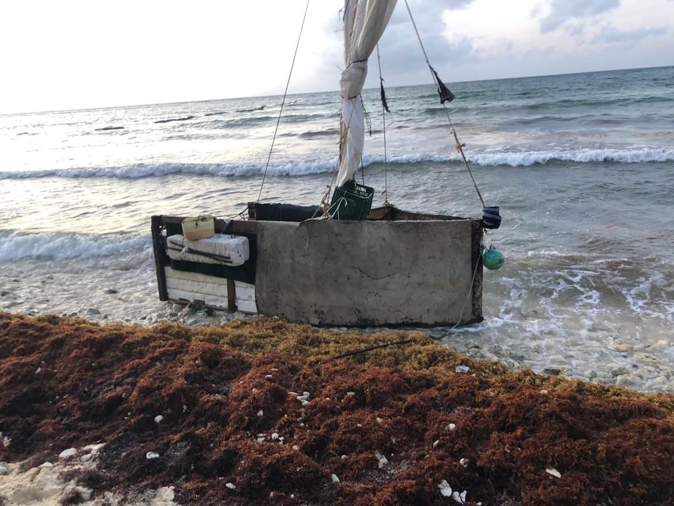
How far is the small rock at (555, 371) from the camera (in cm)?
537.5
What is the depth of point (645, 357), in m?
5.61
